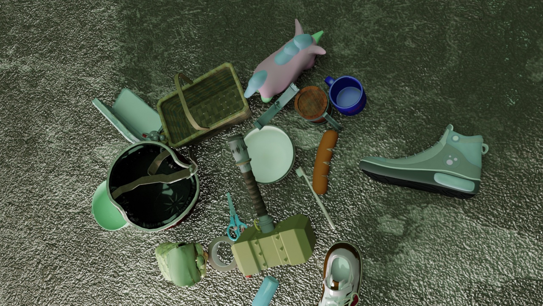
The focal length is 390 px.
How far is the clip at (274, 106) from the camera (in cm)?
95.3
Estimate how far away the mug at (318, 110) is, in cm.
95.8
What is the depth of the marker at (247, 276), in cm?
103.6
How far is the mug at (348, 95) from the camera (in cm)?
95.9
